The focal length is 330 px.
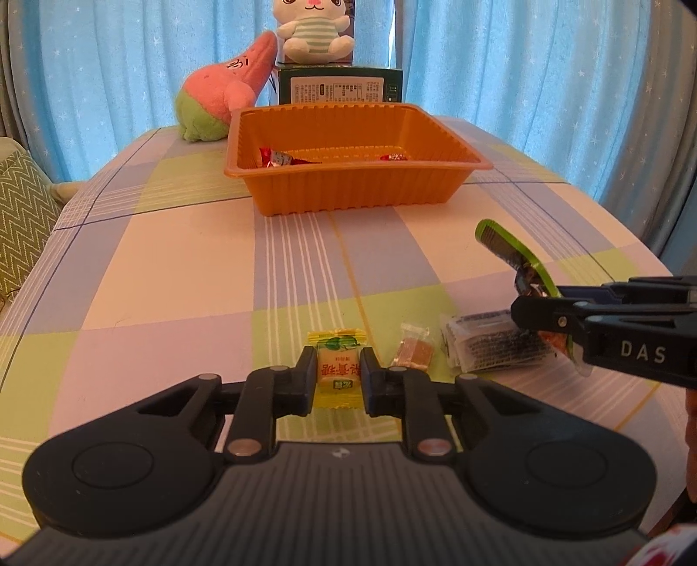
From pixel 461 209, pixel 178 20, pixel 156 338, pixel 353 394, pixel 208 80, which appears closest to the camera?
pixel 353 394

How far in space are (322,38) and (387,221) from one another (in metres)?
0.339

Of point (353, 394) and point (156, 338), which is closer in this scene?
point (353, 394)

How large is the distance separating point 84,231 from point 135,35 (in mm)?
767

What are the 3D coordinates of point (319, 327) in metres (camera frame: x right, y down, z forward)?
(-0.014, 0.035, 0.215)

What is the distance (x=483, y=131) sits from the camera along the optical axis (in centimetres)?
65.0

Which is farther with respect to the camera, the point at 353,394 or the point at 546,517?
the point at 353,394

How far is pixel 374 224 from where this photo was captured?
31.4 cm

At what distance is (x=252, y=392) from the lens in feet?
0.268

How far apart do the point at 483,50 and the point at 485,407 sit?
2.954 ft

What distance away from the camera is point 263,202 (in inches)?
11.68

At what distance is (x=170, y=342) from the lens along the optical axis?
0.196 metres

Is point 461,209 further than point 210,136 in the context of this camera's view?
No

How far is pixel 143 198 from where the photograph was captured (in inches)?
13.53

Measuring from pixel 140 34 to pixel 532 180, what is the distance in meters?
1.036

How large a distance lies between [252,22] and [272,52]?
309 millimetres

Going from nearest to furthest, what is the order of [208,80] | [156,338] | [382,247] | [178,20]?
[156,338] → [382,247] → [208,80] → [178,20]

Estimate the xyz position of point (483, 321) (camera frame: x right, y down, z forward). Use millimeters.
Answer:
(92, 30, 194)

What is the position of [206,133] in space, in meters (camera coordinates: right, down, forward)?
(-0.227, -0.241, 0.482)

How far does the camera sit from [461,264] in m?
0.272

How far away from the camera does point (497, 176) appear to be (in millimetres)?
435

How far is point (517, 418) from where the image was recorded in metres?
0.064

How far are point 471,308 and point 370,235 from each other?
0.115 metres
